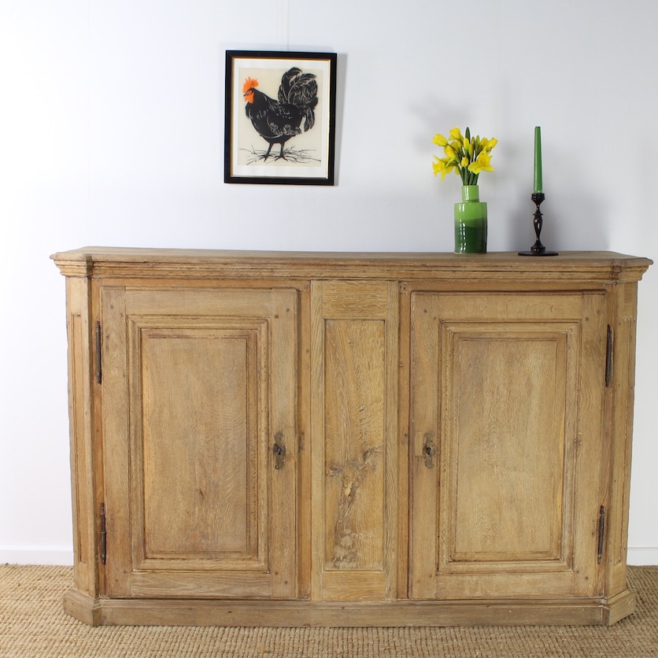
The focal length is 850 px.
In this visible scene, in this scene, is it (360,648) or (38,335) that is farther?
(38,335)

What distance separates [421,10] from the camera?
278cm

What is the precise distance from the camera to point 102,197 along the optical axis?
2852mm

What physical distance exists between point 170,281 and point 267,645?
1.08 m

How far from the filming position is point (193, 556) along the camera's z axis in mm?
2518

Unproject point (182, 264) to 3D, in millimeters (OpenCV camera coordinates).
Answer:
(-411, -183, 2397)

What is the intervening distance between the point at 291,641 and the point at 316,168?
1484 millimetres

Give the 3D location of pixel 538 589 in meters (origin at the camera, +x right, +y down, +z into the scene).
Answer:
(0.63, 0.78, 2.54)

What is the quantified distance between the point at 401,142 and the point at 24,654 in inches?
76.3

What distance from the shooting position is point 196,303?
8.00 feet

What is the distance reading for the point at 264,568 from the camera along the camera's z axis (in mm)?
2517

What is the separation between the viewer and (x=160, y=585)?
99.5 inches

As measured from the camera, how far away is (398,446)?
2.50m

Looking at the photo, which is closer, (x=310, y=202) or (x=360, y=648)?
(x=360, y=648)

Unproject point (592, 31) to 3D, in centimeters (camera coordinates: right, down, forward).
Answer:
(87, -98, 280)

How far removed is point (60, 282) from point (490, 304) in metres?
1.44

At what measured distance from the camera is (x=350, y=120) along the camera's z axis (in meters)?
2.82

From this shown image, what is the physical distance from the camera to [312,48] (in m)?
2.79

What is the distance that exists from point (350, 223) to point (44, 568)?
1599mm

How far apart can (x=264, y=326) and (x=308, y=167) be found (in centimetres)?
66

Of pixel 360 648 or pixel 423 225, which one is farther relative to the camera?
pixel 423 225
